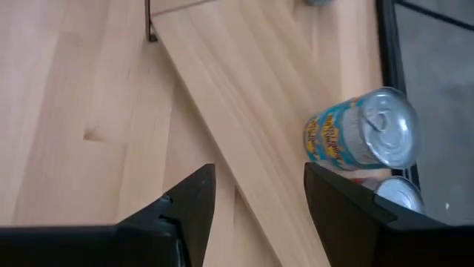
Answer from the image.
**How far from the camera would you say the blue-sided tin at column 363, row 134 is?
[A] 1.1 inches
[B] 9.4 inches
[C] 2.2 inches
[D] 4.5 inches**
[B] 9.4 inches

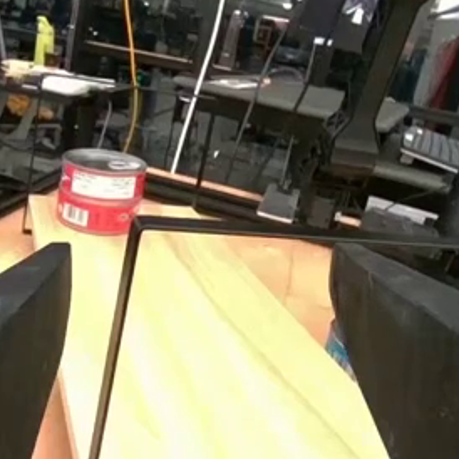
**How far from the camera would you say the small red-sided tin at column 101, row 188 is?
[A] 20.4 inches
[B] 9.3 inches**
[A] 20.4 inches

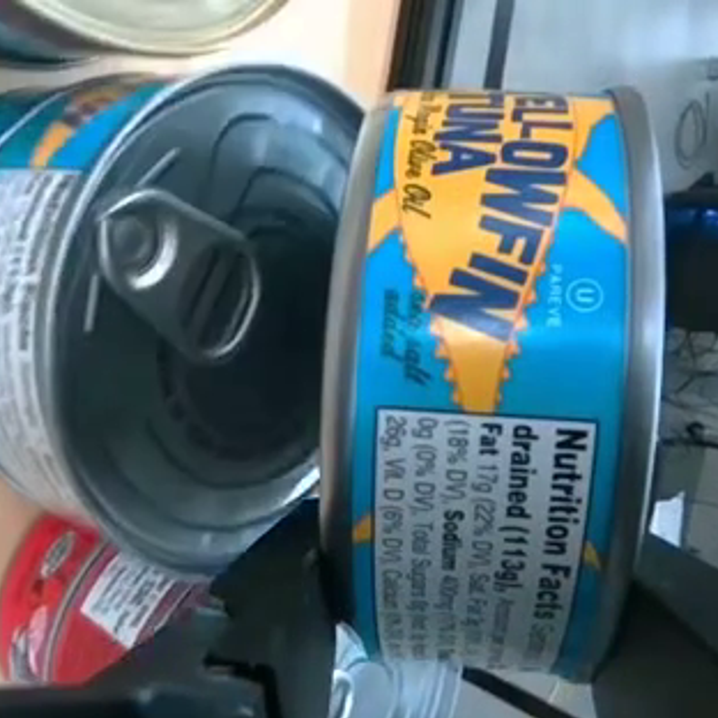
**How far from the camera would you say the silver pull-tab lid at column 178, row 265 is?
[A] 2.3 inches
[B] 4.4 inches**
[B] 4.4 inches

